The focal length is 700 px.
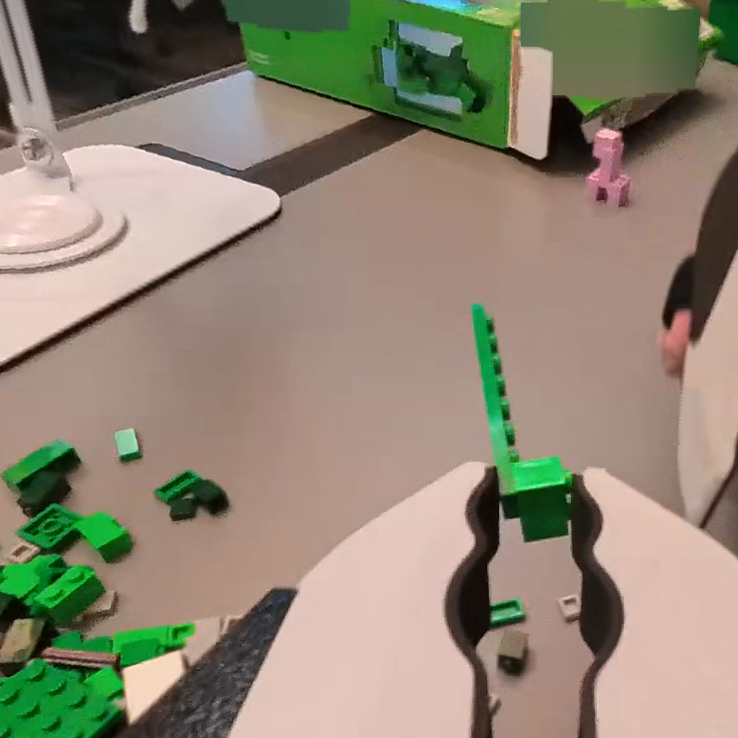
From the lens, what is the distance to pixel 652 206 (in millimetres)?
460

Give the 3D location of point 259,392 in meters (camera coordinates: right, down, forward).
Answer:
(-0.044, 0.014, 0.332)

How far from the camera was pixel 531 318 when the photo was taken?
364mm

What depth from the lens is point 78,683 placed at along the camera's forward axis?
20.3 centimetres

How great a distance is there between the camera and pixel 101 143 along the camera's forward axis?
57.7cm

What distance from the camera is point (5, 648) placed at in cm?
22.5

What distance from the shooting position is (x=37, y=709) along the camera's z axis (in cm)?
19.6

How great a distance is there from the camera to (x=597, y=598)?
0.290ft

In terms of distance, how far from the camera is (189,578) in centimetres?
24.9

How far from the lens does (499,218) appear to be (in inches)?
18.00

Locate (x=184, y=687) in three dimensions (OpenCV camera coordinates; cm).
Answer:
(-2.1, 3.7, 8.1)
